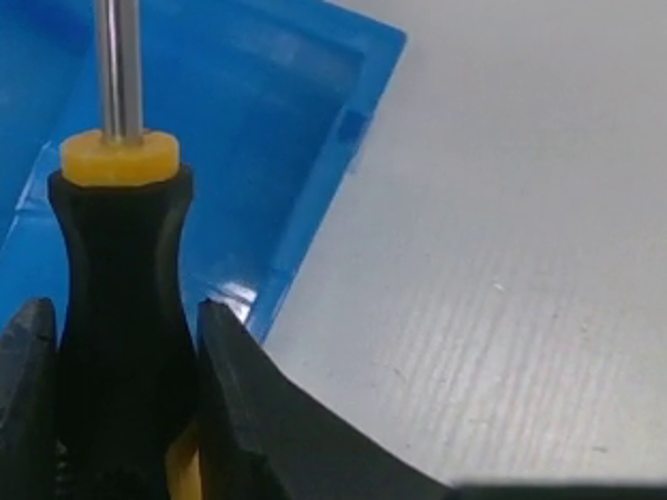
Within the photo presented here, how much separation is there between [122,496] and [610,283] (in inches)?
13.17

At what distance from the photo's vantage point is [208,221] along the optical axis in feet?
1.39

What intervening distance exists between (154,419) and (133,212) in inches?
1.11

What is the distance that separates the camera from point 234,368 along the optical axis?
0.11m

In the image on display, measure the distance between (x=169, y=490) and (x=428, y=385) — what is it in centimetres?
30.9

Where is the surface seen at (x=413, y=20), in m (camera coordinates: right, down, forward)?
(0.034, -0.103, 0.425)

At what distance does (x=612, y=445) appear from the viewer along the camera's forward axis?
1.397 ft

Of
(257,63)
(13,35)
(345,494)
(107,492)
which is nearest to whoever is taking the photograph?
(345,494)

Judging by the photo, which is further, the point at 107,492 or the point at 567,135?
the point at 567,135

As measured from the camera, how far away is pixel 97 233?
0.396 feet

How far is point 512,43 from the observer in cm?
42.4

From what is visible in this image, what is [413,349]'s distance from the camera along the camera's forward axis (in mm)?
427

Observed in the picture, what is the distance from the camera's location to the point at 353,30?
319mm

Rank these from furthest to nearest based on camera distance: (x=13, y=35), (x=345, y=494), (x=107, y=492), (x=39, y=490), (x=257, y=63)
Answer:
(x=257, y=63) > (x=13, y=35) > (x=107, y=492) > (x=39, y=490) > (x=345, y=494)

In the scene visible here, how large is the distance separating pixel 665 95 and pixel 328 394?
0.632 ft

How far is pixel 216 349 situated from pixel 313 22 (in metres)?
0.22

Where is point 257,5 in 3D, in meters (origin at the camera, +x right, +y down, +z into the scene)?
(-0.027, -0.085, 0.318)

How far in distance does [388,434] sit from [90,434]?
1.036 feet

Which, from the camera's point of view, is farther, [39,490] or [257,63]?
[257,63]

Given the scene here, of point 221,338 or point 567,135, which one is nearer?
point 221,338

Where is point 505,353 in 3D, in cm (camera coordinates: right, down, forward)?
(7.1, 4.4, 42.6)

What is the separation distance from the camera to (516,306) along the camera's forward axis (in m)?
0.43

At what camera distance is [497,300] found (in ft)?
1.40
